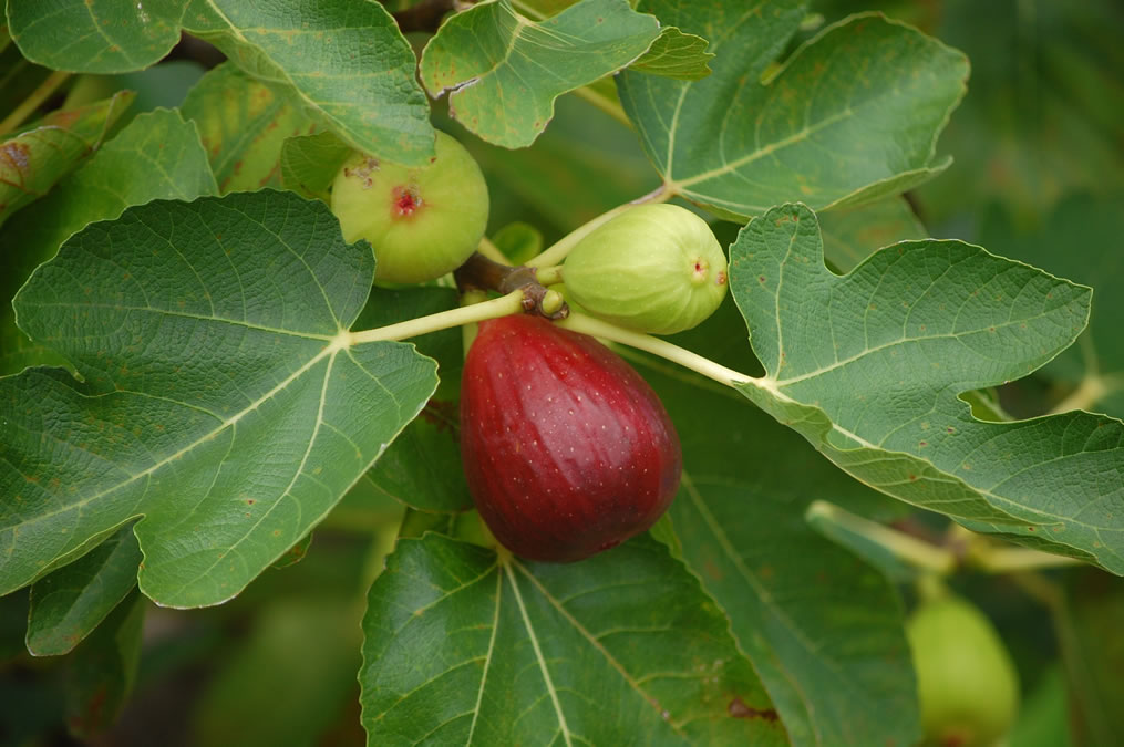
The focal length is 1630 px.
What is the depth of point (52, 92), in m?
0.371
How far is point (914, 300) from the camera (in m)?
0.331
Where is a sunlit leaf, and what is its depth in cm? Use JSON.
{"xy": [552, 652], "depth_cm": 35.3}
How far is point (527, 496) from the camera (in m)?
0.321
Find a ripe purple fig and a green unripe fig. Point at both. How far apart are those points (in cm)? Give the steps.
Ripe purple fig: at (563, 441), depth ≈ 31.8 cm
Green unripe fig: at (649, 270), depth ≈ 31.7 cm
Offset across the image ≈ 3.7 cm
Depth offset = 31.8 - 31.7 = 0.1 cm
Straight-line distance = √(offset across the image² + depth offset²) = √(3.7² + 0.1²) = 3.7 cm
